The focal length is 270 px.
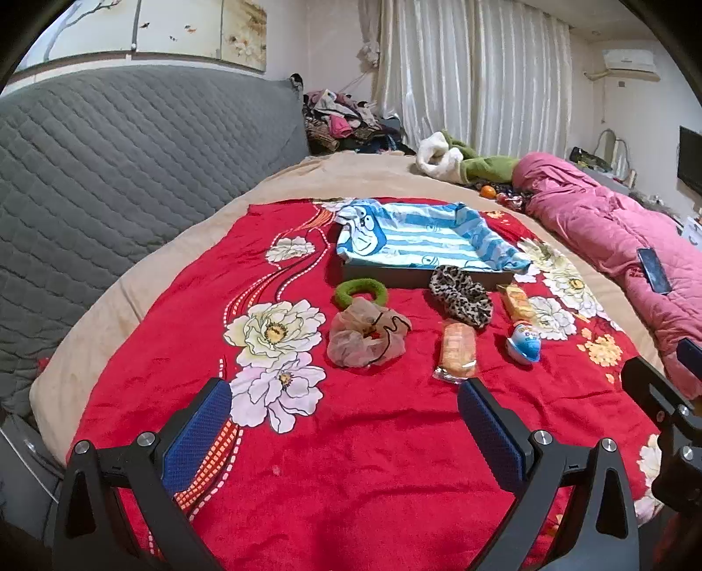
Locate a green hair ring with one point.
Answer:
[361,287]

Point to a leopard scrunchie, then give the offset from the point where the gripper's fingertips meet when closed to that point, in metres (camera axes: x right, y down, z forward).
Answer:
[461,295], offset (0.161, -0.042, 0.227)

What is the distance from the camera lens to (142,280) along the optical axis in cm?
44.3

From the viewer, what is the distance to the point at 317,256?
49.2cm

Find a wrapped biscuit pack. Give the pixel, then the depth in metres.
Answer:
(457, 352), 0.272 metres

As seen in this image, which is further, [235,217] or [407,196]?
[407,196]

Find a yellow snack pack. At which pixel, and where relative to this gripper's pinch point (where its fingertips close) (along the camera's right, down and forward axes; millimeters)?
[518, 302], offset (263, -33, 227)

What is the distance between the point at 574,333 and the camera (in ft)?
1.034

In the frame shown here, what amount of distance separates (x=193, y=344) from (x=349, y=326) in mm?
198

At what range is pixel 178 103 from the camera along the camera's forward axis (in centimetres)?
55.3

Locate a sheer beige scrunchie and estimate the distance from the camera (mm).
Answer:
(367, 336), 303 mm

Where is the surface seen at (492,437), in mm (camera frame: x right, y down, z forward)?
(49, 46, 73)

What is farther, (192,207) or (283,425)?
(192,207)

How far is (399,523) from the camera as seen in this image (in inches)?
6.13

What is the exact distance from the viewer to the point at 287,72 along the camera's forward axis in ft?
5.287

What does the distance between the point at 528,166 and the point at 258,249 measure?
3.276ft

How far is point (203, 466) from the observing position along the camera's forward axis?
0.183 metres

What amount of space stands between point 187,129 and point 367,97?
7.502 ft

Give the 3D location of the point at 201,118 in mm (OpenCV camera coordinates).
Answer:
(-499, -625, 675)

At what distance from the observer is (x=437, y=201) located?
2.153ft

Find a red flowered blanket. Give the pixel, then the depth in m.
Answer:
[373, 439], 0.220 m

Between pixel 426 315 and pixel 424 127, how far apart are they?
2.597 metres

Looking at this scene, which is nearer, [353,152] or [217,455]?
[217,455]
